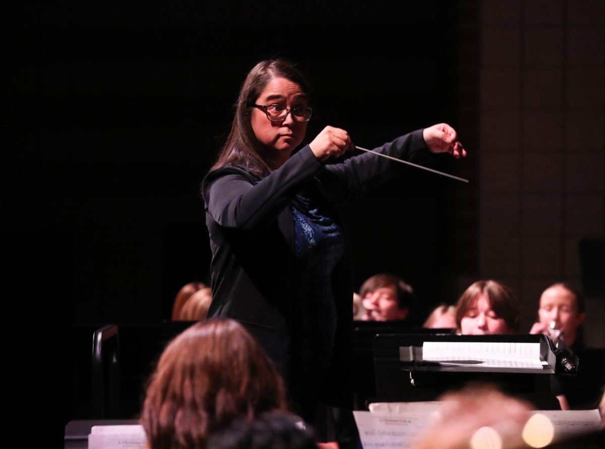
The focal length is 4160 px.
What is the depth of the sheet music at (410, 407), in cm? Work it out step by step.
Endpoints: (368, 408), (441, 406)
Physical size ≈ 17.1 cm
Size in the image = √((441 - 368)² + (408 - 406)²) = 73 px
Depth = focal length × physical size / size in the image = 4160 × 17.1 / 73 = 974.5 cm
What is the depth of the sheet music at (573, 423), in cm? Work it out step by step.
Endpoints: (535, 413), (598, 410)
Physical size ≈ 14.5 cm
Size in the image = √((598 - 535)² + (413 - 410)²) = 63 px
Depth = focal length × physical size / size in the image = 4160 × 14.5 / 63 = 957.5 cm
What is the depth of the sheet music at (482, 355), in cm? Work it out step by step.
Endpoints: (422, 352), (540, 355)
Physical size ≈ 28.1 cm
Size in the image = √((540 - 422)² + (355 - 352)²) = 118 px
Depth = focal length × physical size / size in the image = 4160 × 28.1 / 118 = 990.6 cm
